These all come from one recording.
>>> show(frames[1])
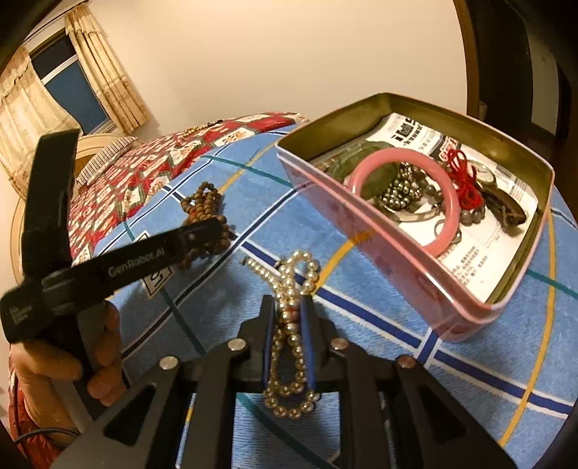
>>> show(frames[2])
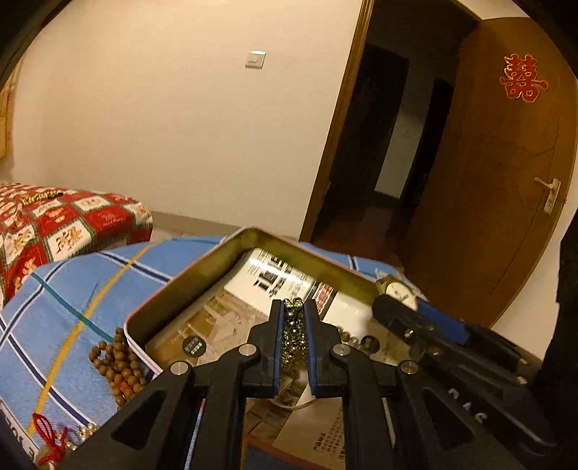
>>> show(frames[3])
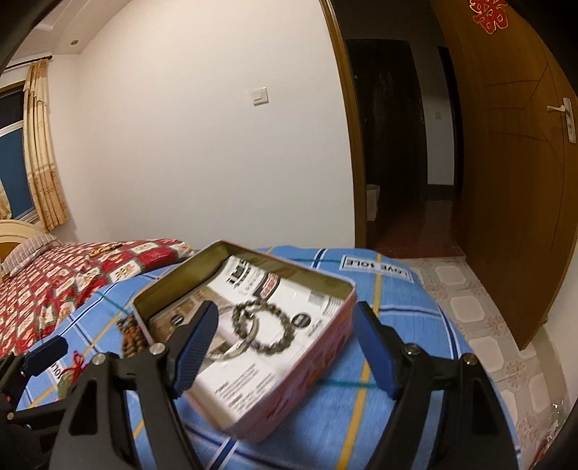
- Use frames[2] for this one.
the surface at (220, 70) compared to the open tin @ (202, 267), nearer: The open tin @ (202, 267).
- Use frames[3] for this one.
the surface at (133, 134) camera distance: 121.2 cm.
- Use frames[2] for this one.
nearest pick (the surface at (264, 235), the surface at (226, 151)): The surface at (264, 235).
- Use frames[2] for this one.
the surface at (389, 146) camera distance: 246.1 cm.
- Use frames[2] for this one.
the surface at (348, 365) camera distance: 6.2 cm.
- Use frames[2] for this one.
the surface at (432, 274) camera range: 109.6 cm.
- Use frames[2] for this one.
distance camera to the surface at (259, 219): 127.1 cm.
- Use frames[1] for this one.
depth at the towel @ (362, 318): 11.0 cm.
